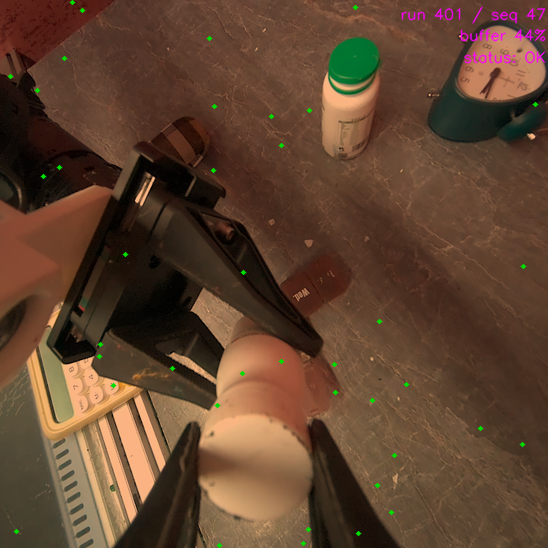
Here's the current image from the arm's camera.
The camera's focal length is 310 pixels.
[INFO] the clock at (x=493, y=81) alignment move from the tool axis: right 8.9 inches and up 4.0 inches
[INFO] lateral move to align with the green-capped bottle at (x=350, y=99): right 3.6 inches
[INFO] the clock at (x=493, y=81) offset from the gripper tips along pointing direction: 10.1 inches
